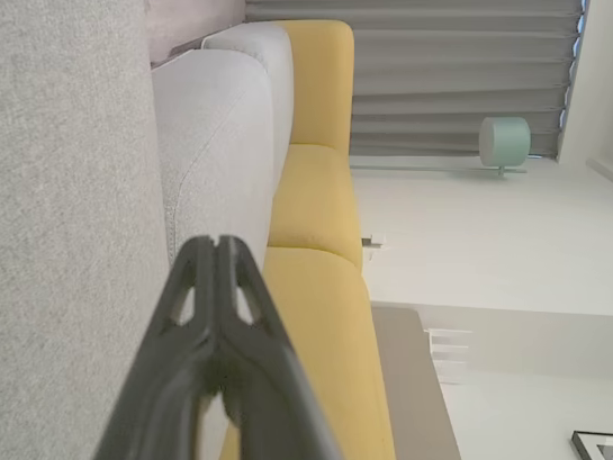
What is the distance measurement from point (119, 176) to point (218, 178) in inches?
18.97

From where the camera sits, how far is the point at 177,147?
27.16 inches

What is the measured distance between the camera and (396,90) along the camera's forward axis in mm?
3648

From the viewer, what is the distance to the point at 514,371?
2.198m

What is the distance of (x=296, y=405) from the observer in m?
0.070

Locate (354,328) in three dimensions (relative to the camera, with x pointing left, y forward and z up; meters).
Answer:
(-0.115, 1.420, -0.245)

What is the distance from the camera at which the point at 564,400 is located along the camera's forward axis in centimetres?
208.9

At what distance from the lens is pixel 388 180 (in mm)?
3368

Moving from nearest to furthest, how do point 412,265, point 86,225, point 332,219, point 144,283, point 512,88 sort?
point 86,225, point 144,283, point 332,219, point 412,265, point 512,88

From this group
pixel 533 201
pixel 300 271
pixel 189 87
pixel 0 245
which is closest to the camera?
pixel 0 245

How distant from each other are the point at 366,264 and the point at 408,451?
100.6 centimetres

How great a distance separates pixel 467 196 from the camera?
10.344 ft

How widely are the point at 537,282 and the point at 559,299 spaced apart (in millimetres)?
121

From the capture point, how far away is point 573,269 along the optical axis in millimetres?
2409

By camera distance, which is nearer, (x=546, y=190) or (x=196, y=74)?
(x=196, y=74)

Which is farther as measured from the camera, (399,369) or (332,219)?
(332,219)

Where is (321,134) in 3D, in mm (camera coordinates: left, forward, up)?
(-68, 2830, 488)

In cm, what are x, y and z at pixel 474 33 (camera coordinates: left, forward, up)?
(-100.9, 351.1, 120.7)

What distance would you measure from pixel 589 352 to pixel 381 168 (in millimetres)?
1723

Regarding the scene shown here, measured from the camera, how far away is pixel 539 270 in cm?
239.4

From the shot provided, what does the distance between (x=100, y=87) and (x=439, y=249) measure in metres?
2.355

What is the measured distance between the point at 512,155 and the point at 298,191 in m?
1.577

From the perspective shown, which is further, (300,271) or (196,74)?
(300,271)
